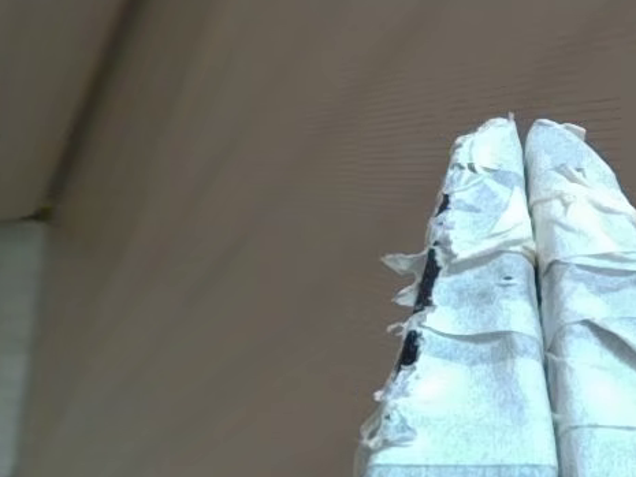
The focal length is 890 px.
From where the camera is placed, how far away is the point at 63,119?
702 millimetres

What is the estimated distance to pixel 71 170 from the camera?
0.745 m

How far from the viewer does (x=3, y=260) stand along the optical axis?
2.870ft

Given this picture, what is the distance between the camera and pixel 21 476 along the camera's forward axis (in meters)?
0.785

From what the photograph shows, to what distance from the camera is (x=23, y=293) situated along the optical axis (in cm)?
86.9

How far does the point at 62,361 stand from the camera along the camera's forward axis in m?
0.767
